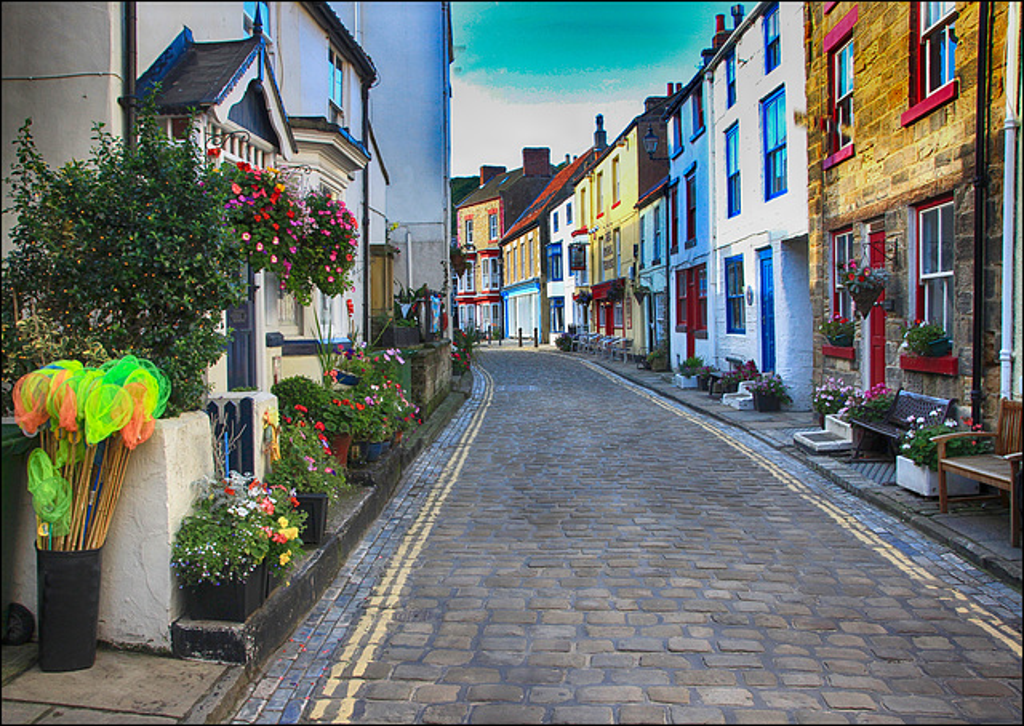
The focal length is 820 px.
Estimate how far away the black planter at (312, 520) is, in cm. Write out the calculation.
Opposite edges: (312, 493), (312, 545)
Real size ≈ 36.8 cm
Size in pixels = 545 - 493 = 52 px
Depth = focal length × real size / size in pixels = 820 × 36.8 / 52 = 580.3 cm
